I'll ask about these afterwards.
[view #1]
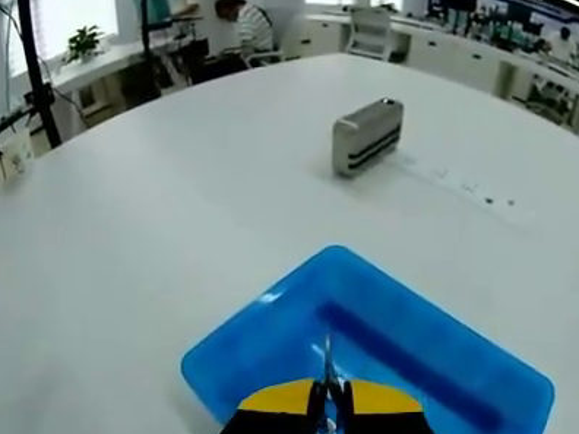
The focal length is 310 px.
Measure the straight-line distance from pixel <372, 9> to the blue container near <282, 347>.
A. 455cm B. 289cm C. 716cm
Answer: B
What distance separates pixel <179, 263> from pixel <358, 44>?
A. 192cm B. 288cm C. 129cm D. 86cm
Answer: B
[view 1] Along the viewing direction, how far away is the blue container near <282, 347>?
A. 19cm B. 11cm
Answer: A
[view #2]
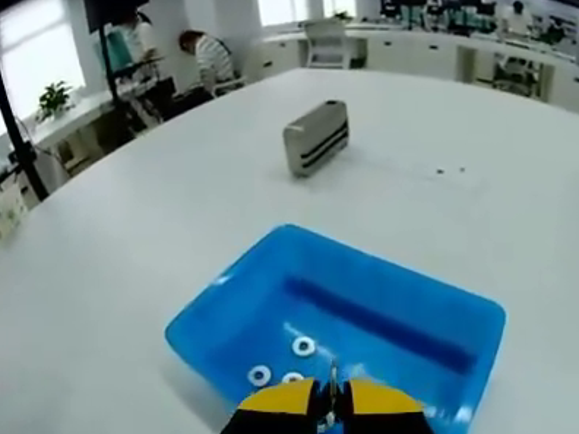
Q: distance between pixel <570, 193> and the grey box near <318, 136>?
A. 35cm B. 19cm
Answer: A
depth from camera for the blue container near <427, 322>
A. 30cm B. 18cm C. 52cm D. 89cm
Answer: B
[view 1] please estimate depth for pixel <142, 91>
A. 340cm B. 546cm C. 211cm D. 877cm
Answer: C
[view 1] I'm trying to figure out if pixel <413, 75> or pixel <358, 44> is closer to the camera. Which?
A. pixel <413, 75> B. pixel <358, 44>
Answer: A
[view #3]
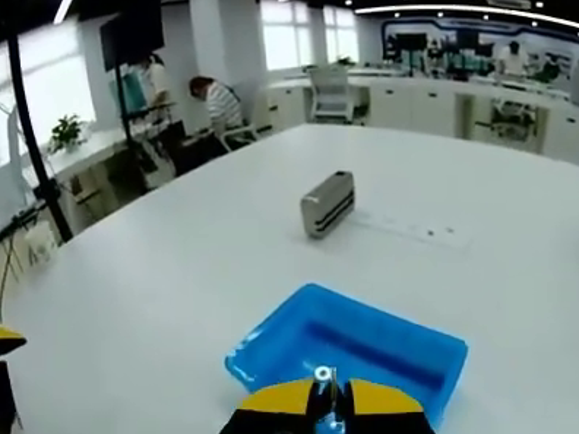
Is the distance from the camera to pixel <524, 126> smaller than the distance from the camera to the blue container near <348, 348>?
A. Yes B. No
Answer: B
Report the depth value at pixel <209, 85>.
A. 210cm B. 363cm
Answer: A
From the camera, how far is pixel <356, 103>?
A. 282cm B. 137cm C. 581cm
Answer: A
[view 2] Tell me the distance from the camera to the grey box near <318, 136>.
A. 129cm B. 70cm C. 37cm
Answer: C
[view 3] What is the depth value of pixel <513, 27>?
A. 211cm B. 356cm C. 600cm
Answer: B
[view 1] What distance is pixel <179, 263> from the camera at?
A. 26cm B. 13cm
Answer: A
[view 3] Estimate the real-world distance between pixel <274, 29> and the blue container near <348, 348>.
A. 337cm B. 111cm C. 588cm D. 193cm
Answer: C
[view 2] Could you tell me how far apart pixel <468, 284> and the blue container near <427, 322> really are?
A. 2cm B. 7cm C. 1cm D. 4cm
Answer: B
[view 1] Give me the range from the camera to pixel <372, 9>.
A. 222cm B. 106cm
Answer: A
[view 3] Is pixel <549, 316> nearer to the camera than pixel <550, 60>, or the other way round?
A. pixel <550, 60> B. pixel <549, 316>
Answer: B
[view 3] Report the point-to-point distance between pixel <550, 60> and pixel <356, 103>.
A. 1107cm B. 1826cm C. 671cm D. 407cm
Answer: D
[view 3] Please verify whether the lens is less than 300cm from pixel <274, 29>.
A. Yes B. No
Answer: B
